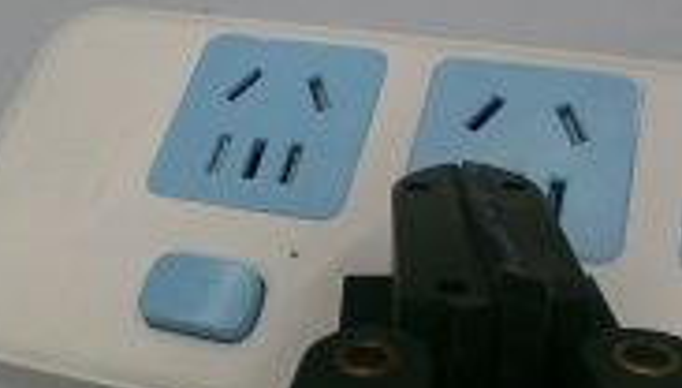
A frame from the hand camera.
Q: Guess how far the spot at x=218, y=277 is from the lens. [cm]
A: 12.1 cm
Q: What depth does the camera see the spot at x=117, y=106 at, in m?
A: 0.145 m
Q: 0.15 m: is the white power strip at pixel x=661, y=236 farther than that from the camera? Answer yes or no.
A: no
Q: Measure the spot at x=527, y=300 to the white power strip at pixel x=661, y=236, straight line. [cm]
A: 4.4 cm
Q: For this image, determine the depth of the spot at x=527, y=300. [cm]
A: 7.9 cm
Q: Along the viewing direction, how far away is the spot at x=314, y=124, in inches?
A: 5.3 in
